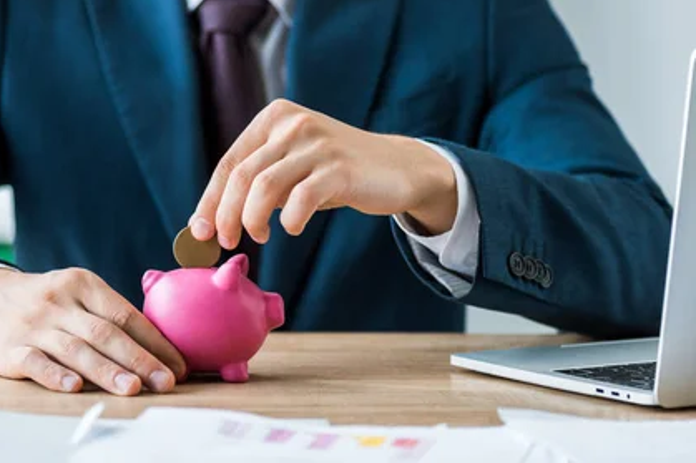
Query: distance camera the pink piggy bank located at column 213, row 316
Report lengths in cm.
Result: ~146.6 centimetres
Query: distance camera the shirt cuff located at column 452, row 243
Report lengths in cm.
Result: ~159.7 centimetres
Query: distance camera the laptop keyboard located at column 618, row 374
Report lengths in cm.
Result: ~149.0 centimetres
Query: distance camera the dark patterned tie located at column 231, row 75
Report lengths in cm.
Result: ~191.1 centimetres
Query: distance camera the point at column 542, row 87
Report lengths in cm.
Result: ~191.9 centimetres
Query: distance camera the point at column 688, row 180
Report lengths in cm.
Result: ~136.0 centimetres
